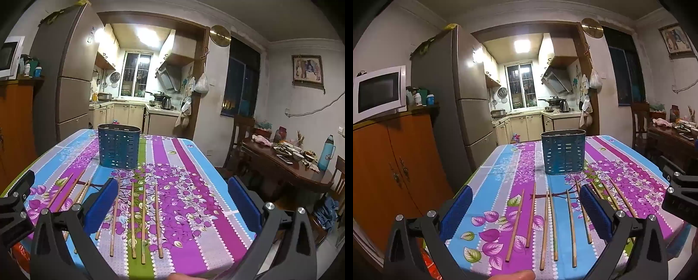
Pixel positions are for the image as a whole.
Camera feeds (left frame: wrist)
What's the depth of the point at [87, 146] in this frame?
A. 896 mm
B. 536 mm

B. 536 mm

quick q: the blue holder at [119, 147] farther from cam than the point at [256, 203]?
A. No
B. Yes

B. Yes

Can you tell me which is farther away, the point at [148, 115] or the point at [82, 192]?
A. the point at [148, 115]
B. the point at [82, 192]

A. the point at [148, 115]

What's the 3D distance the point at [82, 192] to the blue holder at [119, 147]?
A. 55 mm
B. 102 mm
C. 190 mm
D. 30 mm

C. 190 mm

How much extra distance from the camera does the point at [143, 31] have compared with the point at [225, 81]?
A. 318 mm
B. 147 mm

A. 318 mm

